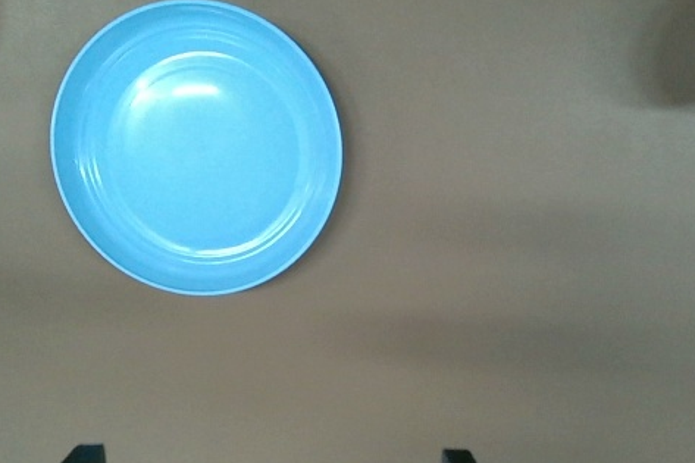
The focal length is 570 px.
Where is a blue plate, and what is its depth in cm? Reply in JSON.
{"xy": [197, 141], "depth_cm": 40.1}
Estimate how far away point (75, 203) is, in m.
0.40
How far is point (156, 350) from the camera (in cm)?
44.5
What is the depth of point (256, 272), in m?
0.41
